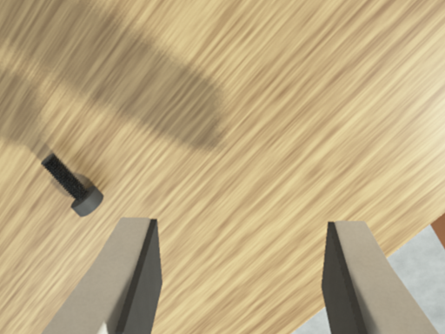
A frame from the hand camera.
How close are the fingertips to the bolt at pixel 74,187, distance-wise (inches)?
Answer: ~2.8 inches.
